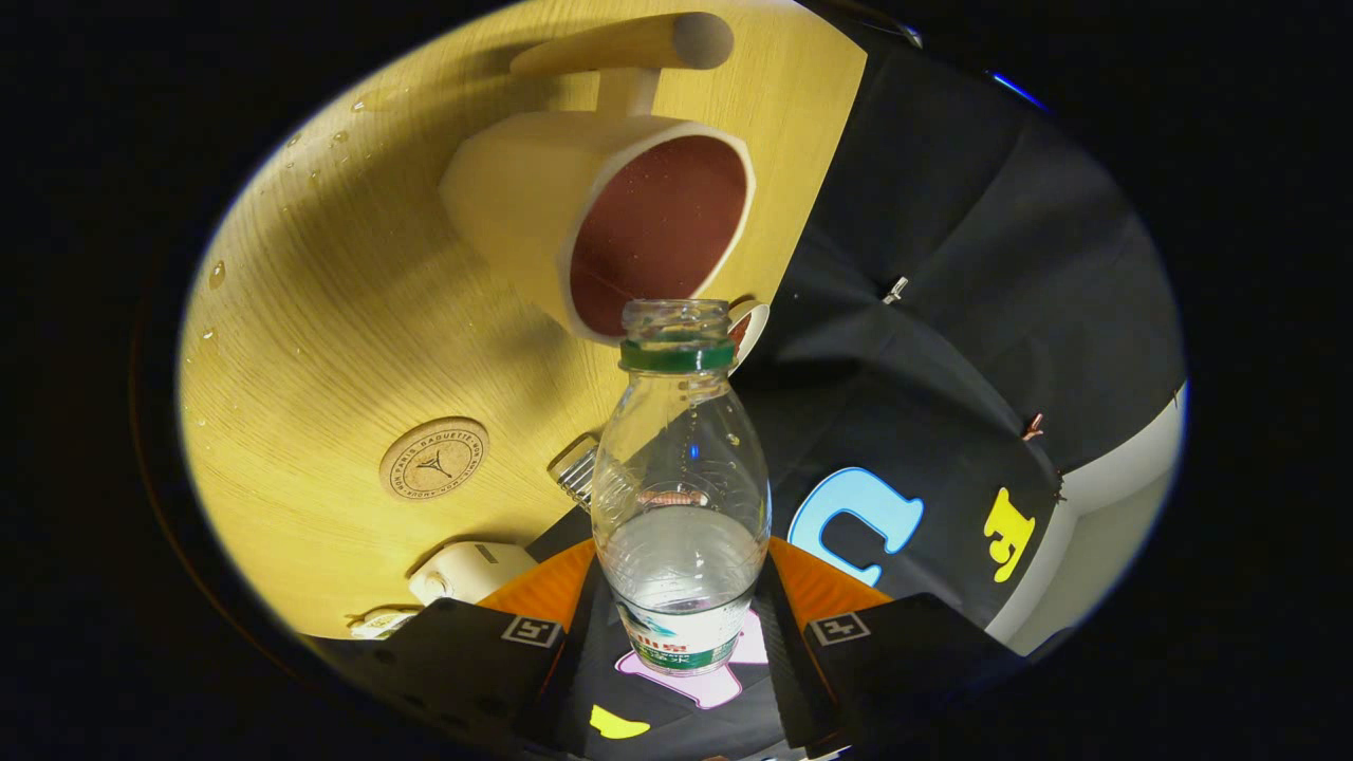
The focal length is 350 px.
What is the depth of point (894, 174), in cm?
59.9
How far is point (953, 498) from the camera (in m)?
0.652
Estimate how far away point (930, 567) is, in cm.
56.5
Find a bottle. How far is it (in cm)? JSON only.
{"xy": [679, 484], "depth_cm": 9.2}
